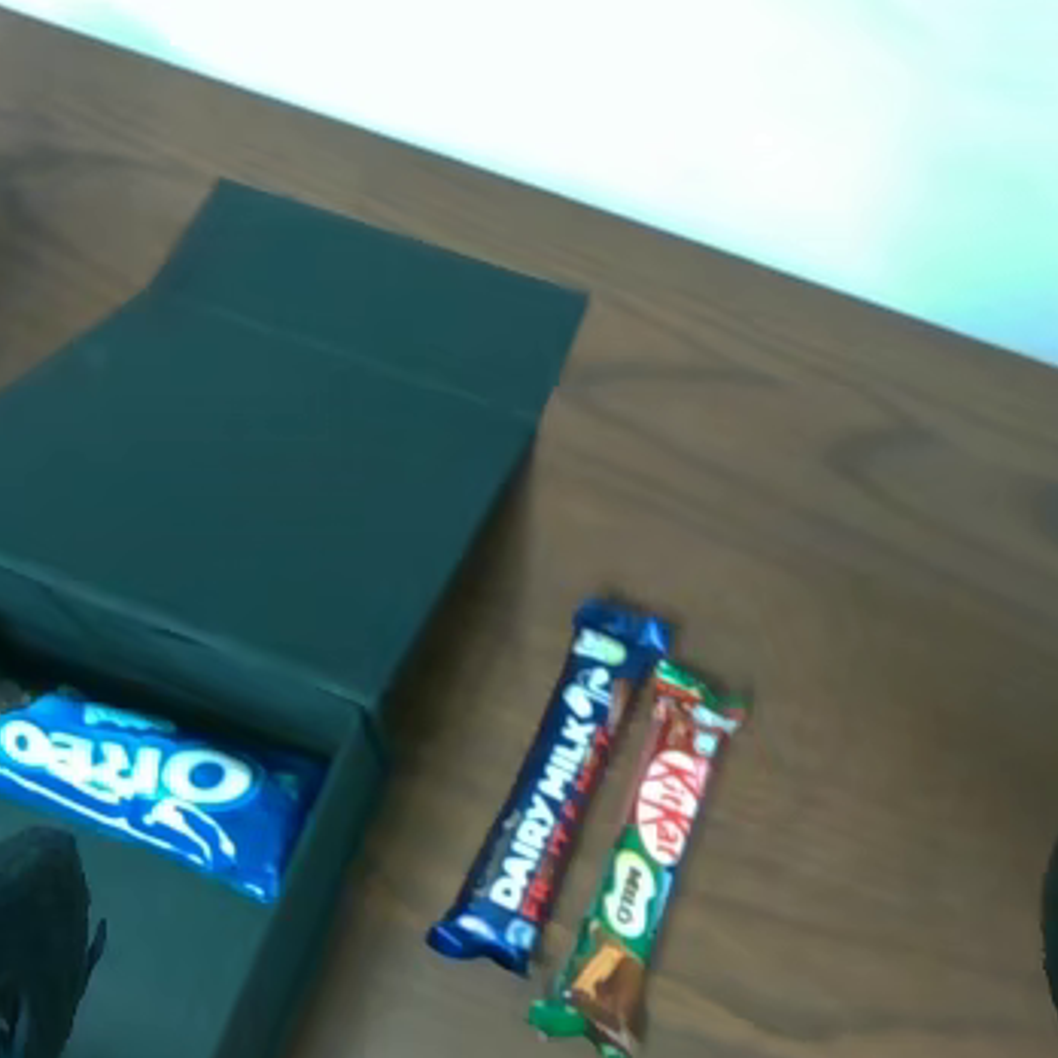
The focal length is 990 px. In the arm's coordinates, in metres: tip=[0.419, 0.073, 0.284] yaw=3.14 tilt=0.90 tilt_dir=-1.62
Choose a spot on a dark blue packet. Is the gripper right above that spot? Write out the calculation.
Dark blue packet: pixel (487, 928)
Where the gripper would land: (508, 1000)
Offset right in the picture ≈ -0.008 m
Offset up in the picture ≈ 0.023 m
Picture right, in the arm's axes = (cos(yaw), sin(yaw)) = (cos(3.14), sin(3.14)) = (-1.000, 0.002)
Picture up, in the arm's axes = (-sin(yaw), cos(yaw)) = (-0.002, -1.000)
Move = offset right × picture right + offset up × picture up = -0.008 × (-1.000, 0.002) + 0.023 × (-0.002, -1.000) = (0.008, -0.023) m
Target = tip + move = (0.419, 0.073) + (0.008, -0.023) = (0.427, 0.050) m
Distance to move = √(0.008² + (-0.023)²) = 0.024 m
Lined up (within 0.02 m)? 0.024 ≥ 0.02, so no
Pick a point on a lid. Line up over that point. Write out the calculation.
Lid: pixel (232, 472)
Where the gripper would land: (508, 1000)
Offset right in the picture ≈ -0.112 m
Offset up in the picture ≈ 0.184 m
Picture right, in the arm's axes = (cos(yaw), sin(yaw)) = (cos(3.14), sin(3.14)) = (-1.000, 0.002)
Picture up, in the arm's axes = (-sin(yaw), cos(yaw)) = (-0.002, -1.000)
Move = offset right × picture right + offset up × picture up = -0.112 × (-1.000, 0.002) + 0.184 × (-0.002, -1.000) = (0.112, -0.184) m
Target = tip + move = (0.419, 0.073) + (0.112, -0.184) = (0.531, -0.111) m
Distance to move = √(0.112² + (-0.184)²) = 0.215 m
Lined up before moving (within 0.02 m)? 0.215 ≥ 0.02, so no
